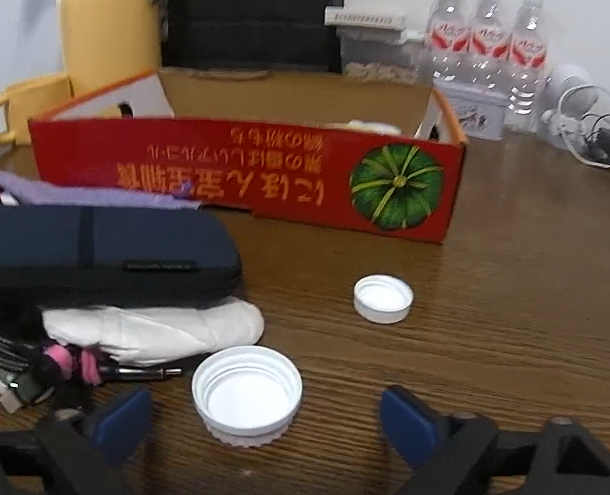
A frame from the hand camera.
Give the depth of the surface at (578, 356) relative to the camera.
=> 20.0 cm.
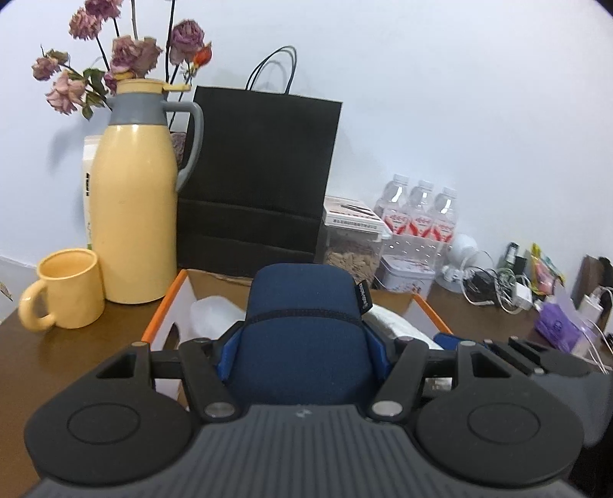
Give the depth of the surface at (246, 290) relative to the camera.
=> 36.4 cm.
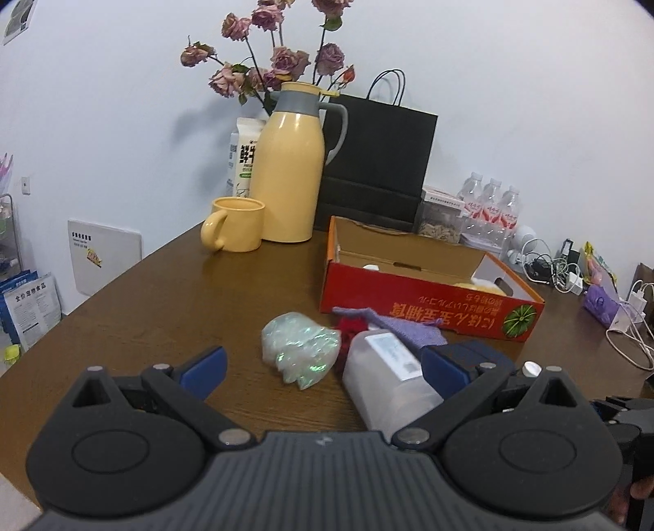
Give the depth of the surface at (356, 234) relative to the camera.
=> 56.5 cm.
